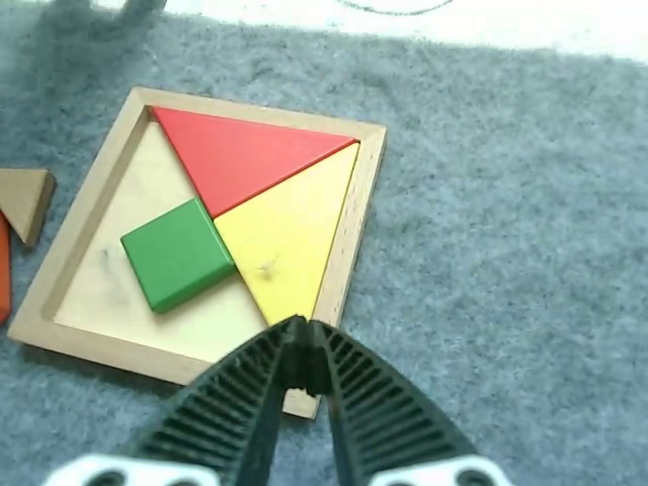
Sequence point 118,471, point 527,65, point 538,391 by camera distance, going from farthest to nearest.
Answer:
point 527,65, point 538,391, point 118,471

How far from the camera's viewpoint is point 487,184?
0.18m

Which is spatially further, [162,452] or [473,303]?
[473,303]

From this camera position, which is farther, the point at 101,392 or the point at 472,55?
the point at 472,55

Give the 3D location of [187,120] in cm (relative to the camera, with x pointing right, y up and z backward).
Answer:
(-6.6, 5.4, -20.3)

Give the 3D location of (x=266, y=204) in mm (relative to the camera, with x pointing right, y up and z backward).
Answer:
(-28, 16, -182)

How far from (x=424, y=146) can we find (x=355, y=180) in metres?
0.04

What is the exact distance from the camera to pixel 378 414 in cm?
8.8

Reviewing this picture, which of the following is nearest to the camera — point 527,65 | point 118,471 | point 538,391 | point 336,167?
point 118,471

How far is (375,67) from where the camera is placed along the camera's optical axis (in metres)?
0.22

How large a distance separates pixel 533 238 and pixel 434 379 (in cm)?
6.5

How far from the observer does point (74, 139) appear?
215 mm

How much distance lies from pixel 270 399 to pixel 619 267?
5.41 inches

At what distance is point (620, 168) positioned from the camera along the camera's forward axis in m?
0.18

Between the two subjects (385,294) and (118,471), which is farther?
(385,294)

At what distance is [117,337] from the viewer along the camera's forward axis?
0.17 metres

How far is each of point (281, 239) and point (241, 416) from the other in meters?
0.09

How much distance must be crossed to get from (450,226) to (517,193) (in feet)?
0.10

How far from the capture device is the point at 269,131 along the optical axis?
0.644 ft

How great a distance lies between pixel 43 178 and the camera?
19.7 centimetres

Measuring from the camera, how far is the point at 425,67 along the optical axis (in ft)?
0.70

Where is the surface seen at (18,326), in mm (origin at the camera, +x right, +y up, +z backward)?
(-118, -31, -170)

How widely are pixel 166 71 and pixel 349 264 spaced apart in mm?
142
